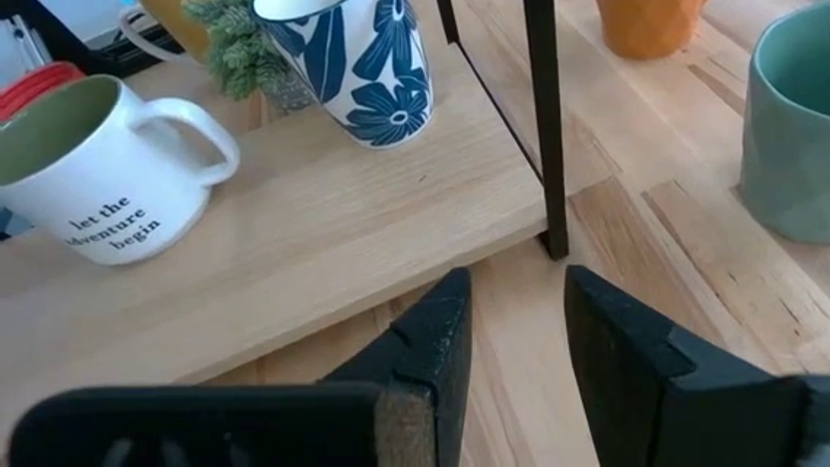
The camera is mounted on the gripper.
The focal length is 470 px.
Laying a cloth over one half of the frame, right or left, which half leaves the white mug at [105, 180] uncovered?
Right

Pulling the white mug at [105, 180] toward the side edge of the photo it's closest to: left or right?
Left

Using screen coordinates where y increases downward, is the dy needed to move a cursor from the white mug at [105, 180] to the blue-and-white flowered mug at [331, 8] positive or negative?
Negative

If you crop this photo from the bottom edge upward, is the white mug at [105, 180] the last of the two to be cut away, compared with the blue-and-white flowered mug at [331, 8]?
No

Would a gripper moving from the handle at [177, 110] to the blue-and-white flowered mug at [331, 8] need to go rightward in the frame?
Yes

